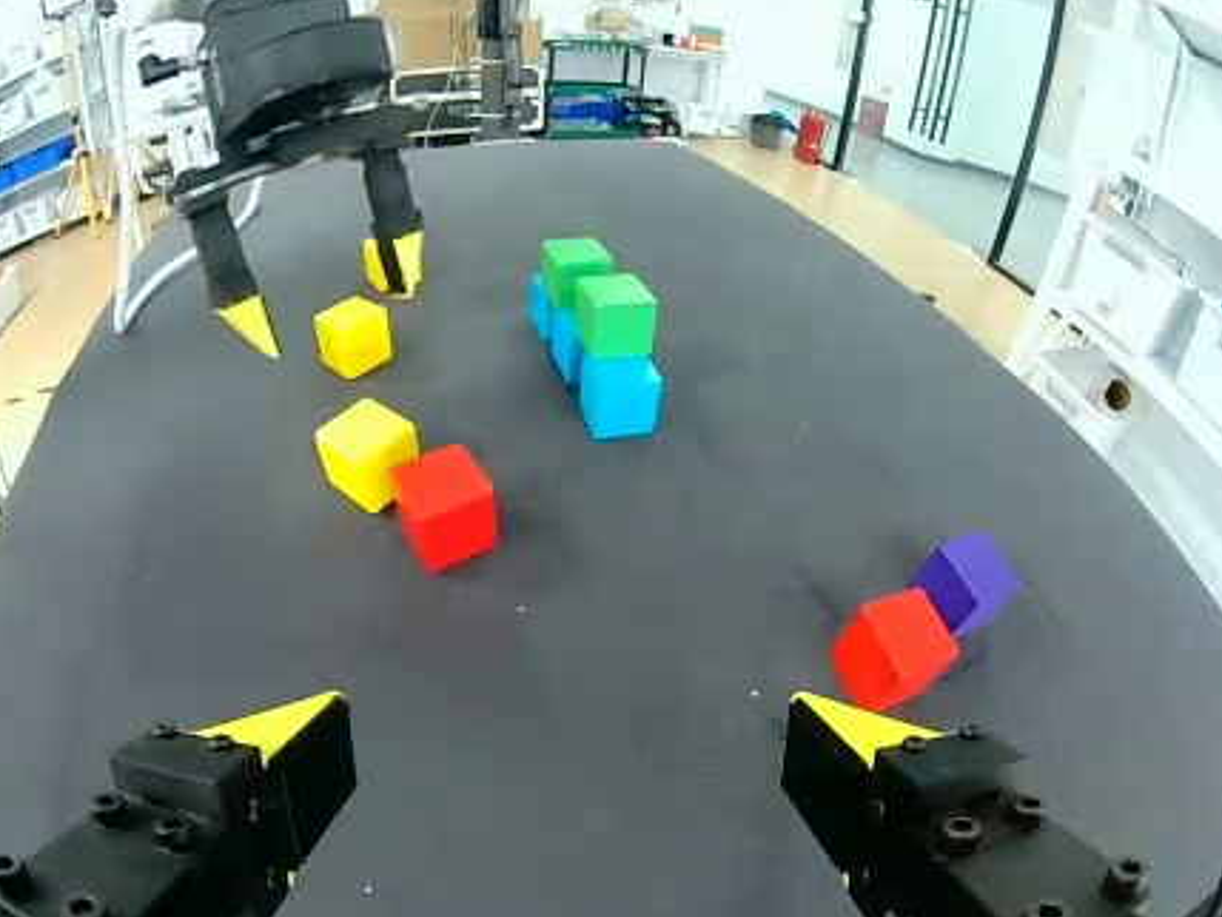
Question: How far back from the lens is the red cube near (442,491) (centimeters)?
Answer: Approximately 20.6 centimeters.

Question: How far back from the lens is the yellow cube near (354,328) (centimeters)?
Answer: Approximately 28.5 centimeters.

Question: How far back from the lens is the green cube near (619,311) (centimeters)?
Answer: Approximately 25.0 centimeters.

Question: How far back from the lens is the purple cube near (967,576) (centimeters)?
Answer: Approximately 19.4 centimeters.

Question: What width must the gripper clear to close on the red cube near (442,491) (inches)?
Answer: Approximately 1.3 inches.

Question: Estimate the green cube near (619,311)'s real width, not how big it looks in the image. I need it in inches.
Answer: Approximately 1.3 inches.

